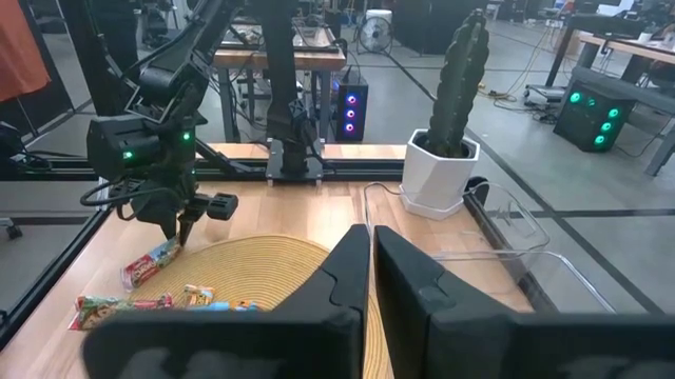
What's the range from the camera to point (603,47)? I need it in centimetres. approximately 316.8 cm
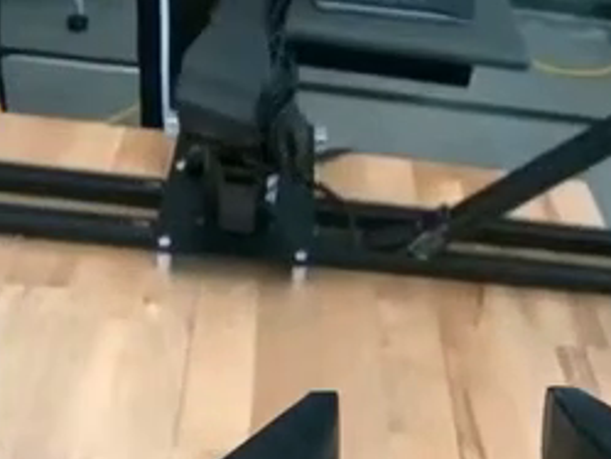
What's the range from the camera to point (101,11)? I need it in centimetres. approximately 300.1 cm
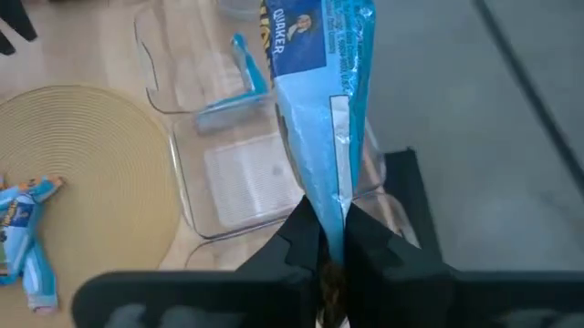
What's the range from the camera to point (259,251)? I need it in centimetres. approximately 6.5 cm
